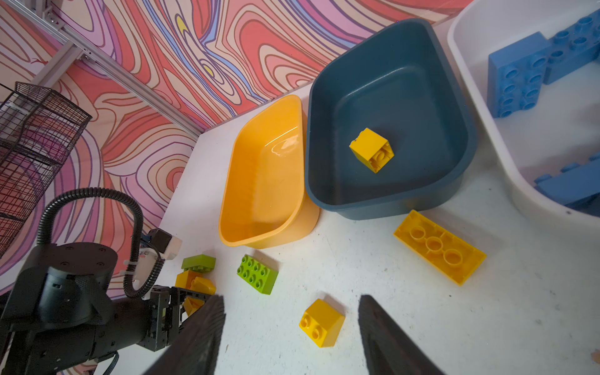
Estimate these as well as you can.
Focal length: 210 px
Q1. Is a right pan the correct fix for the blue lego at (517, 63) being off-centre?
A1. yes

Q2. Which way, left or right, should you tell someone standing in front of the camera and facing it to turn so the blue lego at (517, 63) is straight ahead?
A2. left

